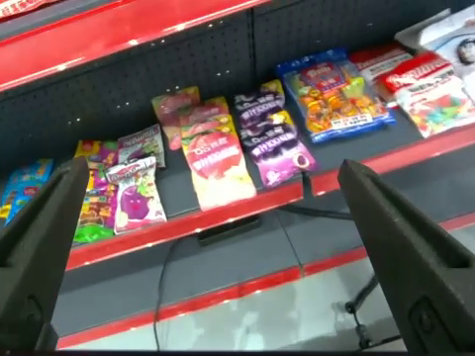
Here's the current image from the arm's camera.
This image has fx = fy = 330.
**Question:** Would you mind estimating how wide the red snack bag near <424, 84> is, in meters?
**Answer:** ~0.117 metres

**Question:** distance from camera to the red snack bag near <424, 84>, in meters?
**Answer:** ~0.644 metres

